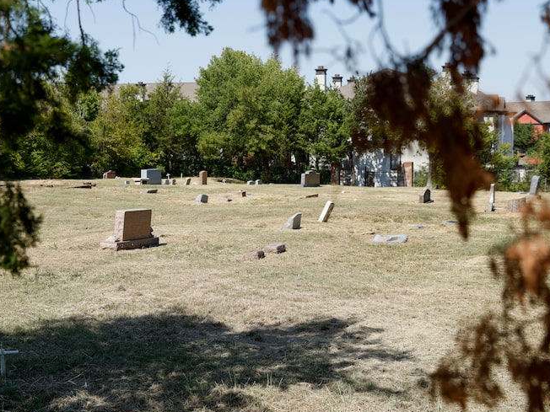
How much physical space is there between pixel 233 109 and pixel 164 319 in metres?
42.9

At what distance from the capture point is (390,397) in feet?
22.0

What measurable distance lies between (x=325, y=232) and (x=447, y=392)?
15.9 meters

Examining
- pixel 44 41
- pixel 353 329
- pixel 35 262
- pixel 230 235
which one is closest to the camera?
pixel 44 41

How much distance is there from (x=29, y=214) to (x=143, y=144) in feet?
155

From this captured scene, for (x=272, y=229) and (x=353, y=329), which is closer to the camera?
(x=353, y=329)

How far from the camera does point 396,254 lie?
15436 mm

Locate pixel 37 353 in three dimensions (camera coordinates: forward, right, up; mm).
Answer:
(7790, -2739, -1703)

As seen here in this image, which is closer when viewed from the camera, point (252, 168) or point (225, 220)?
point (225, 220)

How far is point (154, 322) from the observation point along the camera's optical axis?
9372 mm

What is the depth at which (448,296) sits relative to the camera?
36.7ft

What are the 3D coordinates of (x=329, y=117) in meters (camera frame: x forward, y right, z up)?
(49.80, 4.06, 6.61)

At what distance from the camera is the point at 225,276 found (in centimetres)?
1244

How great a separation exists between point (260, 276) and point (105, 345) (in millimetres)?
4663

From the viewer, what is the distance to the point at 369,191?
119 feet

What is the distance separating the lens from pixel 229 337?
8.78 metres

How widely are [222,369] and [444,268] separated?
755 cm

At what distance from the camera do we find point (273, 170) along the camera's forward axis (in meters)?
51.7

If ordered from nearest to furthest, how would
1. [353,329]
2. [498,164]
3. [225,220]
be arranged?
[353,329], [225,220], [498,164]

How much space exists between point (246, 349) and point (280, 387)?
142cm

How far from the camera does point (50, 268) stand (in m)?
13.1

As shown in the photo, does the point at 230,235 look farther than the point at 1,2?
Yes

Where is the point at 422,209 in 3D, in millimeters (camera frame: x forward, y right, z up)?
(24785, 5474, -125)
